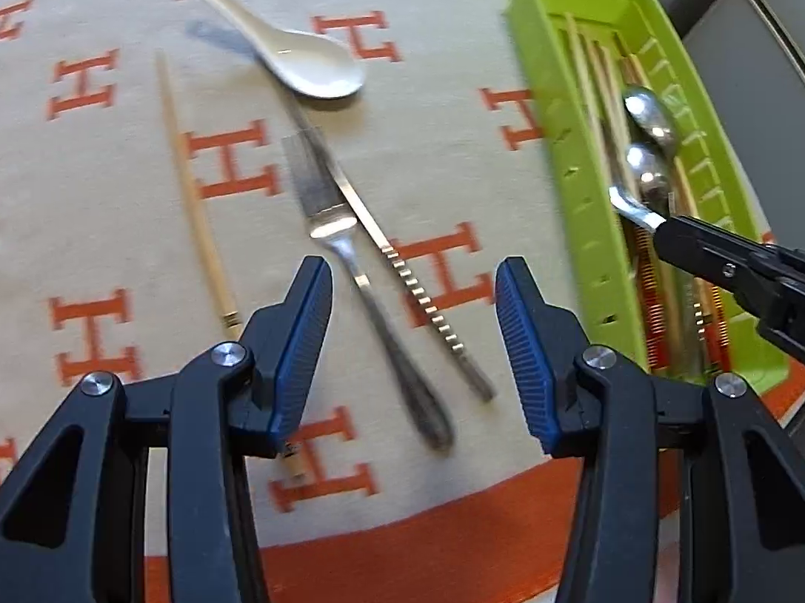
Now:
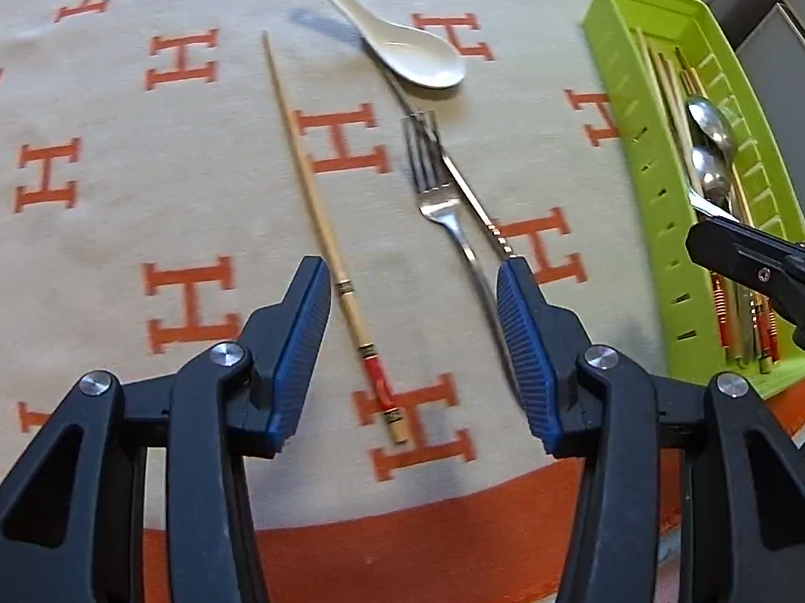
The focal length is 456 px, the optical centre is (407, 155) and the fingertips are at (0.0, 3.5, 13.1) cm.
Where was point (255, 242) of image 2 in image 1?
[149, 273]
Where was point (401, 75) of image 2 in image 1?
[293, 87]
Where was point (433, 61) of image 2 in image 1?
[329, 68]
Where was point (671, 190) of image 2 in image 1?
[594, 199]
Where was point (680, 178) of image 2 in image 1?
[603, 185]
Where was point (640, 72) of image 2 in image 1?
[562, 67]
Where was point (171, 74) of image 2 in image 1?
[72, 101]
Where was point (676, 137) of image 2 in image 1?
[608, 135]
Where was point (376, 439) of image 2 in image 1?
[274, 472]
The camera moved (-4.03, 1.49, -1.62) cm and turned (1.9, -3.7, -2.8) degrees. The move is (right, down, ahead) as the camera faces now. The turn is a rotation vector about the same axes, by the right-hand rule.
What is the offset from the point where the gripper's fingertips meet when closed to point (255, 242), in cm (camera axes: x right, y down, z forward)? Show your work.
Same point in image 1: (149, 273)
Lens distortion: too large to triangulate
Estimated depth ~ 20.6 cm
Right of the camera ~ -7.2 cm
Down from the camera ~ 4.1 cm
Offset = (right, down, depth) - fingertips = (-7.2, 4.1, 20.6) - (0.0, 3.5, 13.1) = (-7.2, 0.6, 7.5) cm
Between the fingers? no
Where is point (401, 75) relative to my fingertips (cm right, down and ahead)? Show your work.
Same point in image 1: (293, 87)
Lens distortion: small
With the camera's turn undone = (293, 87) rotated by (-1.9, 3.7, 2.8) degrees = (327, 99)
Parallax in x = 327 - 401 = -74 px
Pixels from centre = 327 - 407 = -80 px
Depth = (focal length * move right - pixels from centre * move ahead) / parallax = (456 * (-4.03) - (-80) * (-1.62)) / (-74) = (-1837.68 - 129.6) / (-74) = -1967.28 / (-74) = 26.6 cm
Right of the camera = (x - centre x) * depth / focal length = (401 - 407) * 26.6 / 456 = -0.4 cm
Down from the camera = (y - centre y) * depth / focal length = (75 - 155) * 26.6 / 456 = -4.7 cm
Offset = (right, down, depth) - fingertips = (-0.4, -4.7, 26.6) - (0.0, 3.5, 13.1) = (-0.4, -8.2, 13.5) cm
Between the fingers? no
